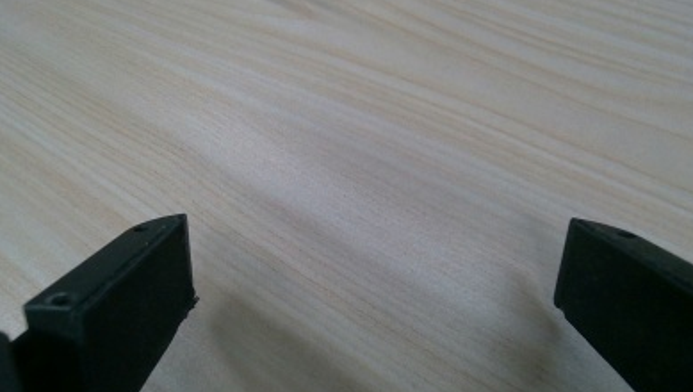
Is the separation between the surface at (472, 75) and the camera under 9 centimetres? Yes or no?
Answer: No
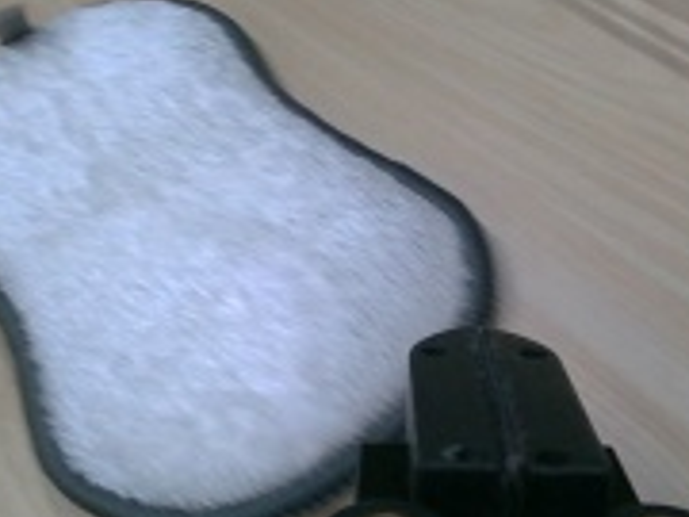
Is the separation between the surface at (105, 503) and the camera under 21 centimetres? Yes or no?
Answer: Yes
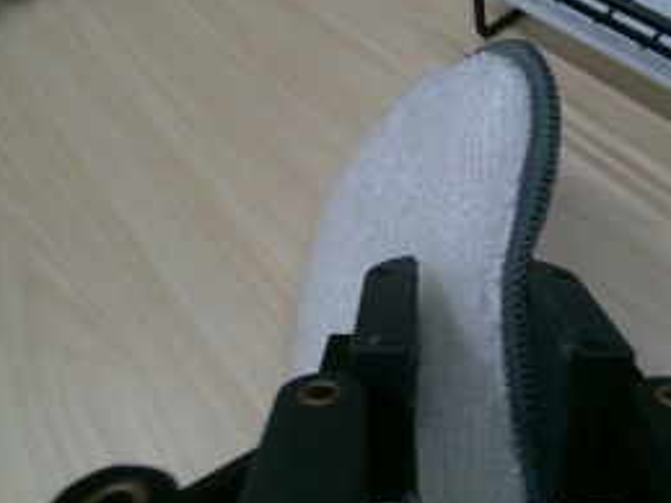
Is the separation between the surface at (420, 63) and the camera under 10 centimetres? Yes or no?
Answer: No
